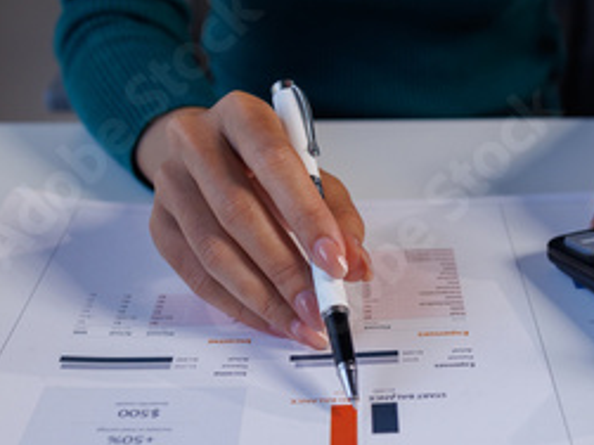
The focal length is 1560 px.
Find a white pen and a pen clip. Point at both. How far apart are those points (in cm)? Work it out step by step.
White pen: pixel (323, 280), depth ~ 57.9 cm
Pen clip: pixel (304, 114), depth ~ 62.4 cm
Offset in the image plane ~ 6.6 cm
Depth offset = 62.4 - 57.9 = 4.5 cm
Distance = sqrt(offset in the image plane**2 + depth offset**2) = sqrt(6.6**2 + 4.5**2) = 8.0 cm
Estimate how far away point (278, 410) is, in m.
0.546
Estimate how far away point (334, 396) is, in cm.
55.5
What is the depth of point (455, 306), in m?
0.617
